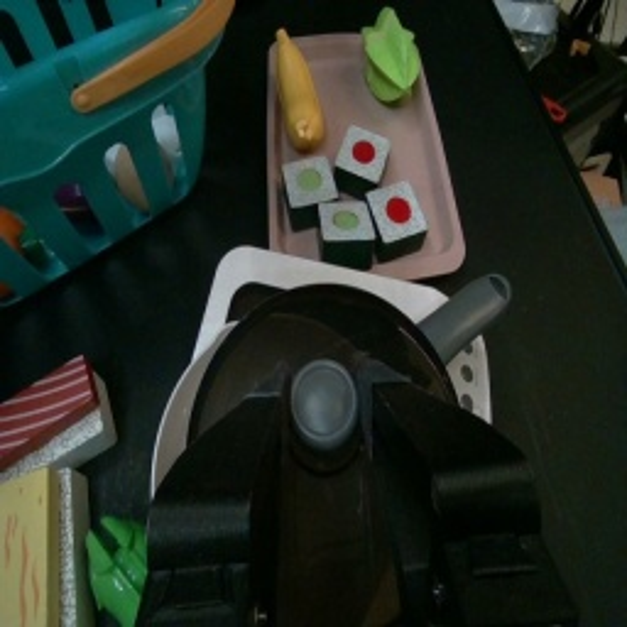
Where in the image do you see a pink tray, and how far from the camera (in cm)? (x=415, y=148), 33.4 centimetres
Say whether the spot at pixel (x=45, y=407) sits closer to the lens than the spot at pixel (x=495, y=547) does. No
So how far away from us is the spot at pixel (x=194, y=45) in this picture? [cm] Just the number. 20.1
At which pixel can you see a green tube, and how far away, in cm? Green tube not visible
